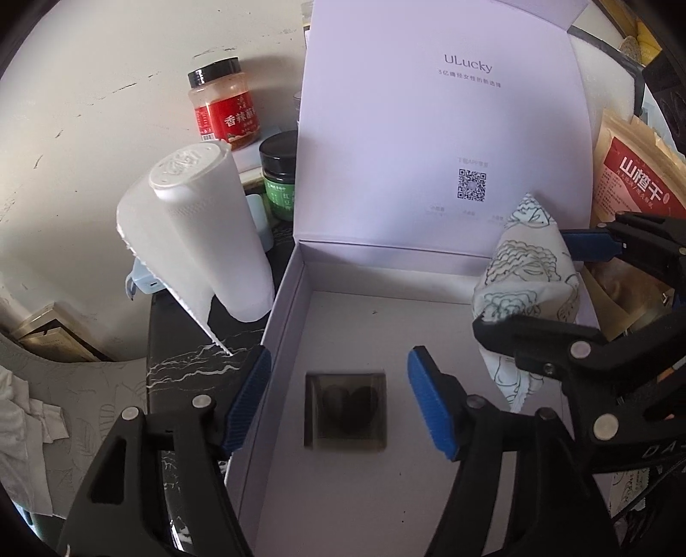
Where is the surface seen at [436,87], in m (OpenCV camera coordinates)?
(0.063, -0.122, 0.130)

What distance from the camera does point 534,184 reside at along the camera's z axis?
0.441ft

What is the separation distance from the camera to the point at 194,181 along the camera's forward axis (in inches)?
4.26

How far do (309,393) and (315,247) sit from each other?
9.9 cm

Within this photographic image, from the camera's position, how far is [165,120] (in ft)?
0.791

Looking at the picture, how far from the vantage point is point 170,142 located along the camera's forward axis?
0.874 feet

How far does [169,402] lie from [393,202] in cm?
22.4

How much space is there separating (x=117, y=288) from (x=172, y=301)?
343 mm

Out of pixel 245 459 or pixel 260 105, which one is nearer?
pixel 245 459

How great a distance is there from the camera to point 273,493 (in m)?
0.121

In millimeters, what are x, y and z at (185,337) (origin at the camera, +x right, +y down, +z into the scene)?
(-134, 53, 198)

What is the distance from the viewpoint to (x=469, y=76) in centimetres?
12.2

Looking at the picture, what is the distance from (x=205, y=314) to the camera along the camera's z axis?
0.172 metres

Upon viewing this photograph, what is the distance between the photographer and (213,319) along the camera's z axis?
20.6cm

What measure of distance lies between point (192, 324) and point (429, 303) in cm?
20.4

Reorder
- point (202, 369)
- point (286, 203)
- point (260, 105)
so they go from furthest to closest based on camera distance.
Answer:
1. point (260, 105)
2. point (286, 203)
3. point (202, 369)

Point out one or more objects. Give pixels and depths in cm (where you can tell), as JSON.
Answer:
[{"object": "QR code", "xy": [471, 185], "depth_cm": 14.4}, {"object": "red-labelled jar", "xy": [224, 105], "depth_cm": 21.7}, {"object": "pouch", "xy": [635, 188]}]

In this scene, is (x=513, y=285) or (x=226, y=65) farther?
(x=226, y=65)
